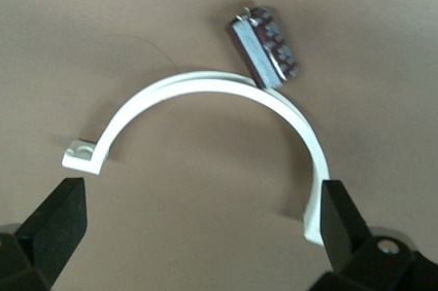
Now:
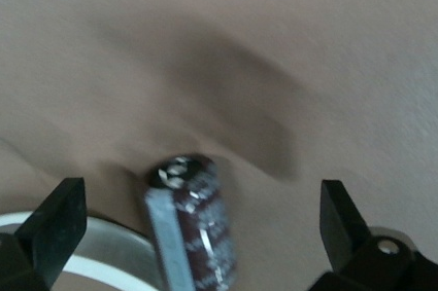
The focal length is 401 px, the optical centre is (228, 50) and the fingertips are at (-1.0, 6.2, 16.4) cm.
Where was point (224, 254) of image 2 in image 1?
[287, 53]
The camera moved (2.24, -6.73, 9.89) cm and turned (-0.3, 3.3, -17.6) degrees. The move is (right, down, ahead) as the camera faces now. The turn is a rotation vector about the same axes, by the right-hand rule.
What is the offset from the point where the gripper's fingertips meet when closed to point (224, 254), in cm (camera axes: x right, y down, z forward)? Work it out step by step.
Match in image 1: (287, 53)
Lens distortion: small
With the camera's turn undone = (287, 53) rotated by (0.3, -3.3, 17.6) degrees = (261, 65)
Parallax in y = 65 - 254 = -189 px
Pixels from centre = 65 - 50 = 15 px
Depth = (focal length * move down - pixels from centre * move ahead) / parallax = (401 * (-6.73) - 15 * 9.89) / (-189) = (-2698.73 - 148.35) / (-189) = -2847.08 / (-189) = 15.1 cm
Right of the camera = (x - centre x) * depth / focal length = (224 - 228) * 15.1 / 401 = -0.2 cm
Down from the camera = (y - centre y) * depth / focal length = (254 - 50) * 15.1 / 401 = 7.7 cm
From the fingertips = (right, down, depth) - fingertips = (-0.2, 7.7, 15.1) - (-1.0, 6.2, 16.4) = (0.8, 1.5, -1.3) cm
Between the fingers? maybe
